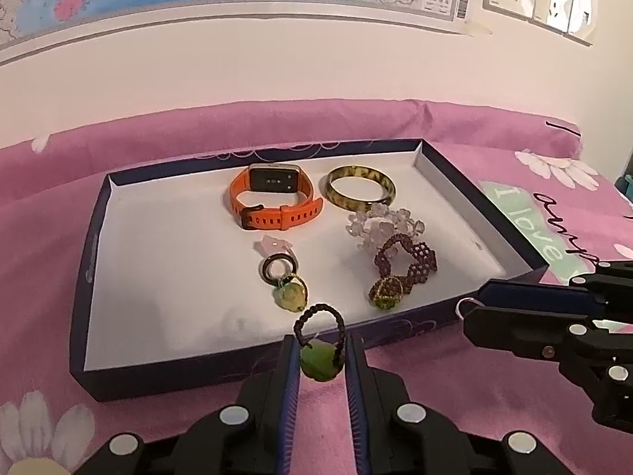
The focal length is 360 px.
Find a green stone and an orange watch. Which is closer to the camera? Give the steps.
Green stone: at (317, 355), depth ≈ 12.1 cm
Orange watch: at (278, 179), depth ≈ 29.1 cm
Depths: 12.1 < 29.1
Closer to the camera: green stone
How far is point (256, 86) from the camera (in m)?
0.345
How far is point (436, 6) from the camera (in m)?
0.328
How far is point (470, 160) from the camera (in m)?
0.365
